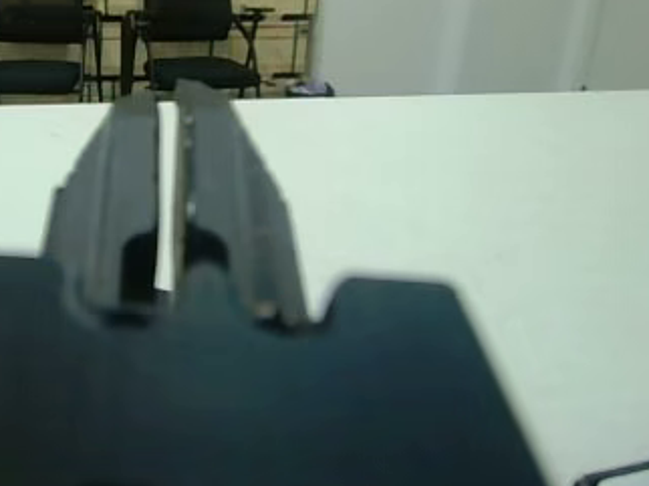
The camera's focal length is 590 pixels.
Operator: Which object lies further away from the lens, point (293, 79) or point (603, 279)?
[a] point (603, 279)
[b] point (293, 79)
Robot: b
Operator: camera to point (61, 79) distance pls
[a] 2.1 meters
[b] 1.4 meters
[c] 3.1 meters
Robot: a
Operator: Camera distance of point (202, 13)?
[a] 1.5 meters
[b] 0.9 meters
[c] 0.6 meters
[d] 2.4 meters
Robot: d
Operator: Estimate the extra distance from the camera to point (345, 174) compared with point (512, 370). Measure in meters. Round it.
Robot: 0.2 meters
